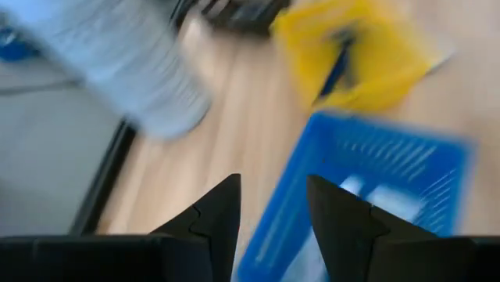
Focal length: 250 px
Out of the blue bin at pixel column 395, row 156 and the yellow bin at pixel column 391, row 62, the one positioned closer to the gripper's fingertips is the blue bin.
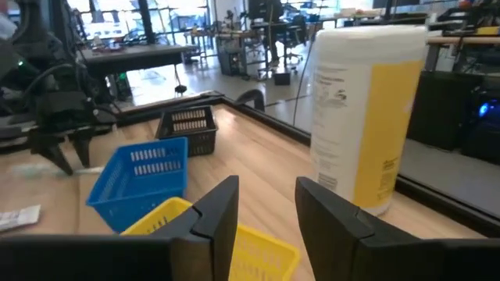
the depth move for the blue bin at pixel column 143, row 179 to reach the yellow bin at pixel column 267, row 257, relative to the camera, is closer
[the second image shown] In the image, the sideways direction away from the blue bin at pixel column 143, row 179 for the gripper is right.
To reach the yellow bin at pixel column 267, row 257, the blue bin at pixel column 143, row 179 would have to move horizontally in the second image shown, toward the right.
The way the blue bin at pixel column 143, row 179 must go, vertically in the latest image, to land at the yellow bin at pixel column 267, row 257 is down.
